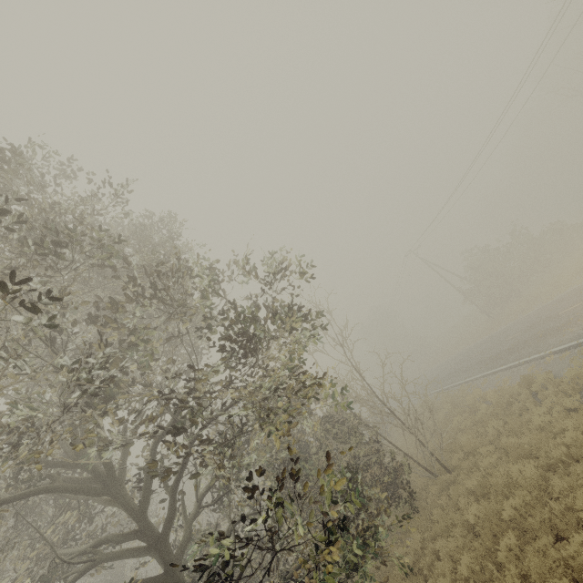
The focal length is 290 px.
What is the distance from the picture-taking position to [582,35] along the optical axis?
34031mm

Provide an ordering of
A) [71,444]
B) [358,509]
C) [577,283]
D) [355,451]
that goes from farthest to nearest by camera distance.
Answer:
[577,283] > [355,451] > [358,509] > [71,444]

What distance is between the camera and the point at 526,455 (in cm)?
873

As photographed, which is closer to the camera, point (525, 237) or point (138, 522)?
point (138, 522)

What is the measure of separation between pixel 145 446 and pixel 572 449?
10.4m

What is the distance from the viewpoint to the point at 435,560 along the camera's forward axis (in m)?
7.64

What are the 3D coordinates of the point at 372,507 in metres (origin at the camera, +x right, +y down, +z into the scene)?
(2.93, 7.86, 10.59)

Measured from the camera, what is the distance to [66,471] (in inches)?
325

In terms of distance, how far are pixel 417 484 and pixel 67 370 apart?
14.3m

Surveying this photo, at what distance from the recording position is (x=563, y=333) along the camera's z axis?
43.5 ft

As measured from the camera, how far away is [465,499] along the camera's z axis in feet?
28.7

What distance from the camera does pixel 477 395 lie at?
49.9ft

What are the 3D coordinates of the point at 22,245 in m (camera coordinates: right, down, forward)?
(-4.42, -0.76, 4.79)

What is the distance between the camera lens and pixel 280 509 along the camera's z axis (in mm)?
4008

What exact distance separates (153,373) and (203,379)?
2146mm

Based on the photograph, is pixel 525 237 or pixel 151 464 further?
pixel 525 237

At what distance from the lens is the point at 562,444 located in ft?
25.6

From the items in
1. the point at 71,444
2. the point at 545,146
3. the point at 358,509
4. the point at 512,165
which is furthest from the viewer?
the point at 512,165

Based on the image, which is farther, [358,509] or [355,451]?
[355,451]

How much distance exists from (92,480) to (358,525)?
6597 mm

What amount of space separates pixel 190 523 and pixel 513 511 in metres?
7.55
